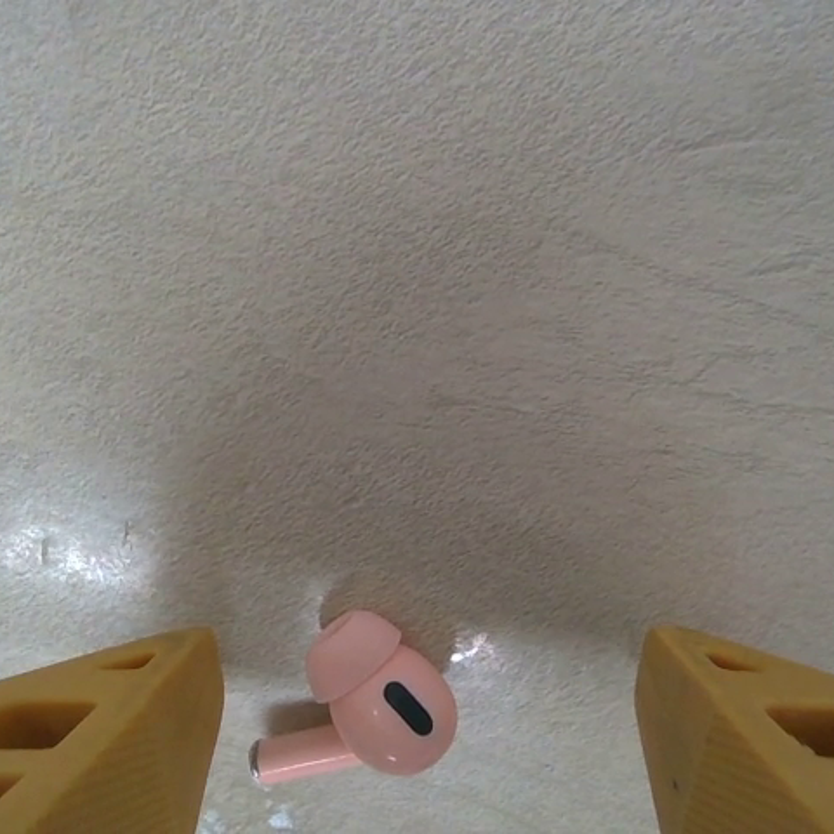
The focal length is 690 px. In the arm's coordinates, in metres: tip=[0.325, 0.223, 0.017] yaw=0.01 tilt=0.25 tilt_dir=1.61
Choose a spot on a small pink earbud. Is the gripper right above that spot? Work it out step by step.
Small pink earbud: at (391, 704)
Where the gripper would land: (430, 659)
Error right in the image ~ -0.005 m
Error up in the image ~ -0.002 m
Image right, in the arm's axes = (cos(yaw), sin(yaw)) = (cos(0.01), sin(0.01)) = (1.000, 0.010)
Image up, in the arm's axes = (-sin(yaw), cos(yaw)) = (-0.010, 1.000)
Move = error right * image right + error up * image up = -0.005 * (1.000, 0.010) + (-0.002) * (-0.010, 1.000) = (-0.005, -0.002) m
Goal = tip + move = (0.325, 0.223) + (-0.005, -0.002) = (0.320, 0.221) m
Distance to move = sqrt((-0.005)**2 + (-0.002)**2) = 0.005 m
Lined up (within 0.02 m)? 0.005 < 0.02, so yes
